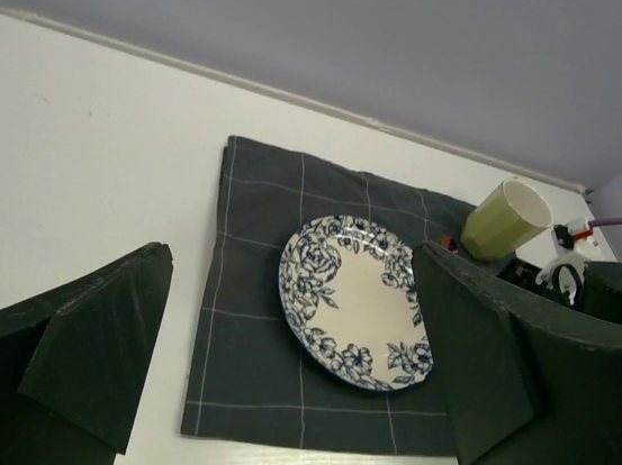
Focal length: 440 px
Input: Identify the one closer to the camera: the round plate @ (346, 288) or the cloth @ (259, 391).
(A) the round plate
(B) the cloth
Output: (B)
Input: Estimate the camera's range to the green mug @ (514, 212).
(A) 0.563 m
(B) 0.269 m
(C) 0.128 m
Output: (A)
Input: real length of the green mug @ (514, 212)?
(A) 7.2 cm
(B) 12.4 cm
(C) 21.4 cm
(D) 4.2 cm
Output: (B)
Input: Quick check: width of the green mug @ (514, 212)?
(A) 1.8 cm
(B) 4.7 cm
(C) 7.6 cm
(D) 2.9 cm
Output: (C)
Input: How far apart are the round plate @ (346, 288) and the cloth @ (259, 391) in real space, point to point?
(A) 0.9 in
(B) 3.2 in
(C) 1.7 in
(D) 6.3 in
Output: (D)
